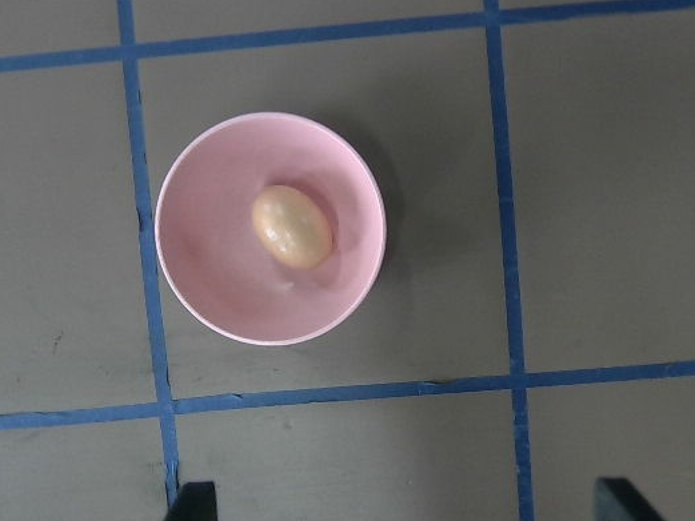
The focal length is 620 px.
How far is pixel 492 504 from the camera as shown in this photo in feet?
1.368

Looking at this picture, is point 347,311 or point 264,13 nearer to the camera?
point 347,311

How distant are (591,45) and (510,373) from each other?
22.1 centimetres

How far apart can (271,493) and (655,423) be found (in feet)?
0.868

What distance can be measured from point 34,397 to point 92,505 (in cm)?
8.5

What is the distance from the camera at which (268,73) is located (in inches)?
16.04

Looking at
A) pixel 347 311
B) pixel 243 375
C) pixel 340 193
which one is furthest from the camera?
pixel 243 375

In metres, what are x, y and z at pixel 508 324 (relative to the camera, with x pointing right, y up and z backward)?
(0.108, -0.043, -0.410)

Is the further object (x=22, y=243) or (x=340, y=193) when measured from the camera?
(x=22, y=243)

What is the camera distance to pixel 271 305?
0.394 metres

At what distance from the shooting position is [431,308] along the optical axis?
41.2cm

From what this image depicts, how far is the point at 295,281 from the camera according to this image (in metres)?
0.407

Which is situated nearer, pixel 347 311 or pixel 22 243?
pixel 347 311

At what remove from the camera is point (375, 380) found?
1.365ft

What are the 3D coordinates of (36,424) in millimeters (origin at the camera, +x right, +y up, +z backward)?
(-215, -113, -427)

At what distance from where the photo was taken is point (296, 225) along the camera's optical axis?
396 mm

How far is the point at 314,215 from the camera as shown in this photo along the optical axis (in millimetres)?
399

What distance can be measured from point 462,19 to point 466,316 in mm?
194

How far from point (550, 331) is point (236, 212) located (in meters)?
0.222

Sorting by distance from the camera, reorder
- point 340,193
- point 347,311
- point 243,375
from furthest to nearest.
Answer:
point 243,375
point 340,193
point 347,311

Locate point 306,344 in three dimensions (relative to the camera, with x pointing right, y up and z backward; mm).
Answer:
(-28, -57, -417)

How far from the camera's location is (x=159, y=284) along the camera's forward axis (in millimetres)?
419

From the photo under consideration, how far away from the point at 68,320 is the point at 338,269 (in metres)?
0.189
